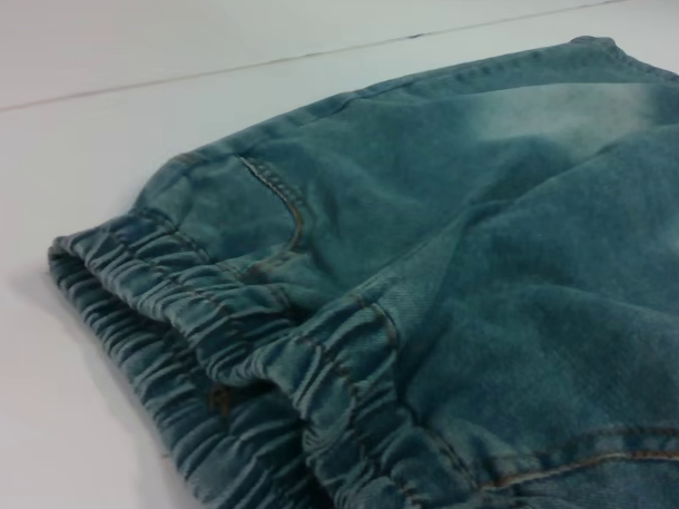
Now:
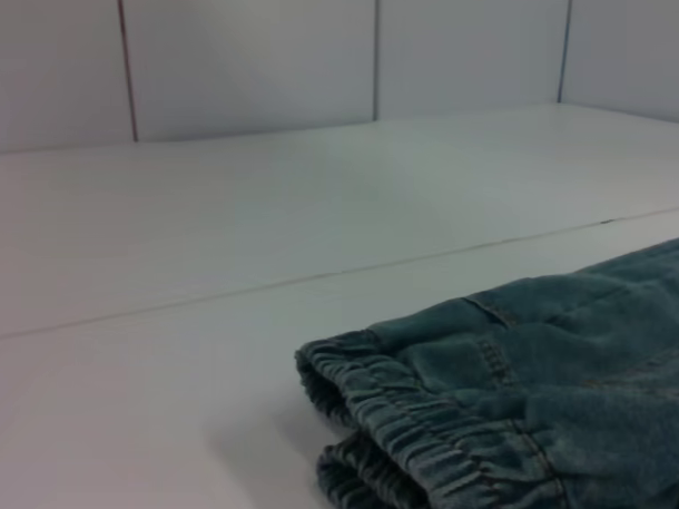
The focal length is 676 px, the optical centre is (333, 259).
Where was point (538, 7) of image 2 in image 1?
out of view
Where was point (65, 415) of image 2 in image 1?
out of view
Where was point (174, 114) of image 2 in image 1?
out of view
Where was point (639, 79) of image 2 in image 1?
out of view
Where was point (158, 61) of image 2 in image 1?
out of view
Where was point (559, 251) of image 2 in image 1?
[365, 69]
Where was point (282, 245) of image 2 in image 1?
[31, 51]
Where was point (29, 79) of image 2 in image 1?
out of view
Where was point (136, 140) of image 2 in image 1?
out of view
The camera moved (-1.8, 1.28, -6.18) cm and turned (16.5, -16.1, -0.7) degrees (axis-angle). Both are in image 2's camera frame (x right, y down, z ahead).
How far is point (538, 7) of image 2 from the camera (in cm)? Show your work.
Same point in image 1: out of view, so can't triangulate
Depth ≈ 121.3 cm
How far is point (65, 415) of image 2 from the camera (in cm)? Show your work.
Same point in image 1: out of view, so can't triangulate
Depth ≈ 33.8 cm
